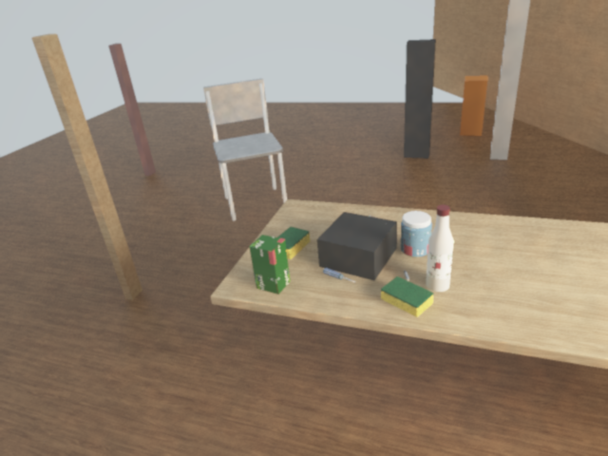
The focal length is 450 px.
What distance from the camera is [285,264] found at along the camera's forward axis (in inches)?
48.36

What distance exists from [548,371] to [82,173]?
2218 mm

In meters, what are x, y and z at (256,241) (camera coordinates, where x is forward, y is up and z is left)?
(1.202, -0.037, 0.125)

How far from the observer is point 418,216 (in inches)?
51.23

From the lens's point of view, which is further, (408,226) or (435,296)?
(408,226)

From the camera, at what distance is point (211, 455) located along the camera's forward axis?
5.388ft

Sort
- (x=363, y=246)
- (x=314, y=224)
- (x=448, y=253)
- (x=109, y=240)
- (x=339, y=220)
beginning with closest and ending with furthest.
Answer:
(x=448, y=253), (x=363, y=246), (x=339, y=220), (x=314, y=224), (x=109, y=240)

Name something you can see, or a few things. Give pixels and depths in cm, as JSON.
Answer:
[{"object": "sponge", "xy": [294, 240], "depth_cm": 138.0}, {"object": "box", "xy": [270, 263], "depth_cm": 118.0}, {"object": "jar", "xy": [415, 234], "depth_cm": 127.5}]

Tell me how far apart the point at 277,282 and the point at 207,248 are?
1.77 meters

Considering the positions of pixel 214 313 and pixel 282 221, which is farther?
pixel 214 313

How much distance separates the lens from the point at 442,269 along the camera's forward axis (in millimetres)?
1141

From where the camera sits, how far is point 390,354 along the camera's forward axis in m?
1.98

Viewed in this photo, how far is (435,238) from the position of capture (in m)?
1.11

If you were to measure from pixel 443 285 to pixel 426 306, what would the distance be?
0.297ft

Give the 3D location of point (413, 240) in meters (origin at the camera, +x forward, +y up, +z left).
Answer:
(1.288, -0.036, -0.312)

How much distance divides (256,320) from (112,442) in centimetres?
80.5

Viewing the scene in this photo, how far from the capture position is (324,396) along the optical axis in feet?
5.98

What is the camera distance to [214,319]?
90.16 inches
